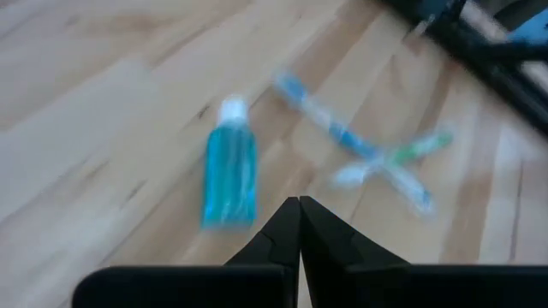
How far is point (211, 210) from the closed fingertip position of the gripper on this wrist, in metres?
0.093

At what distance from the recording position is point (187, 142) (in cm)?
20.3

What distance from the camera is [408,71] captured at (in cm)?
33.9

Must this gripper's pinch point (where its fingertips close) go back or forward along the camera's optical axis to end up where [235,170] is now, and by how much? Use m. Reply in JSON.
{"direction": "forward", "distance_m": 0.084}

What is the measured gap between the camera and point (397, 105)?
0.307m

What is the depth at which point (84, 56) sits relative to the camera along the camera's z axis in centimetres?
20.0

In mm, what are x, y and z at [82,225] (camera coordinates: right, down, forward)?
(-113, 40, 161)

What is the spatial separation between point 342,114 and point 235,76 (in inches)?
4.29

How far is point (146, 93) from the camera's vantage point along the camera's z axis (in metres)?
0.206

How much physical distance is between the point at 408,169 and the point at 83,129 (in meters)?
0.276

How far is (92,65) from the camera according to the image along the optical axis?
19.9 cm

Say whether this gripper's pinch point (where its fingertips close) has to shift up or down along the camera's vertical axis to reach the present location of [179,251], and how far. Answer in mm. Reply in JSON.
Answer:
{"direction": "down", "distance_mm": 41}

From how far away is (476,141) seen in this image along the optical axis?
335 millimetres

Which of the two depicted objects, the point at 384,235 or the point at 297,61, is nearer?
the point at 384,235

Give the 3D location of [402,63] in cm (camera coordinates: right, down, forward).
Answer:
(15.6, -11.5, 34.0)

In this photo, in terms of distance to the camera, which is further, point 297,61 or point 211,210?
point 297,61

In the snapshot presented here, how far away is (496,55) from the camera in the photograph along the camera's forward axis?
36.5 centimetres

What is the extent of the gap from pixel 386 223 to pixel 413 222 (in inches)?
1.26

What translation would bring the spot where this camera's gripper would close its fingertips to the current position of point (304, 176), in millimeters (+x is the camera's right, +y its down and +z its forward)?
(13, -3, 118)

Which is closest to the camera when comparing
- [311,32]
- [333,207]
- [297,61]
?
[333,207]

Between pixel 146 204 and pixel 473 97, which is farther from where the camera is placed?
pixel 473 97

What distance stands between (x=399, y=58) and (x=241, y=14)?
0.659 ft

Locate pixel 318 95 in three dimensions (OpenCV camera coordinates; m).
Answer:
(0.041, -0.059, 0.268)

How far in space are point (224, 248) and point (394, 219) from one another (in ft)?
0.497

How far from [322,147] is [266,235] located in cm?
18.2

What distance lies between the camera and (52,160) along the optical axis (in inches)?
6.61

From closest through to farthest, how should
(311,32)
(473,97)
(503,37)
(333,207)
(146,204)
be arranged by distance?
1. (146,204)
2. (333,207)
3. (311,32)
4. (473,97)
5. (503,37)
